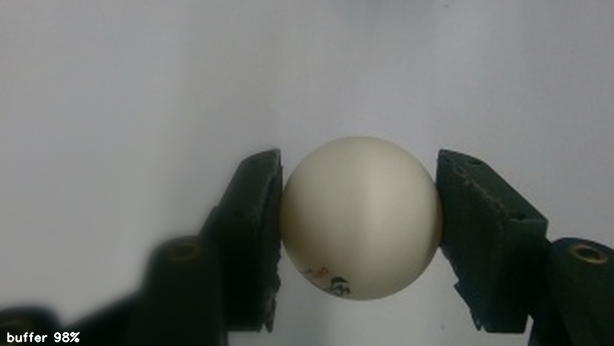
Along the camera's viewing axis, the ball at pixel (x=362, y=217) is 8 centimetres out.
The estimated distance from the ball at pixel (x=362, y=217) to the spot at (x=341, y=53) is 20 centimetres.
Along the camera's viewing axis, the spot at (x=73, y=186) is 27 centimetres out.
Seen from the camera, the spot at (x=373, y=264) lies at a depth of 8 centimetres.
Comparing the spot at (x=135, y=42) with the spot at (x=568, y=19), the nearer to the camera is the spot at (x=568, y=19).
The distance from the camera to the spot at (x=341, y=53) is 25 centimetres.
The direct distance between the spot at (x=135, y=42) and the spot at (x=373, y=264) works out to 28 centimetres.
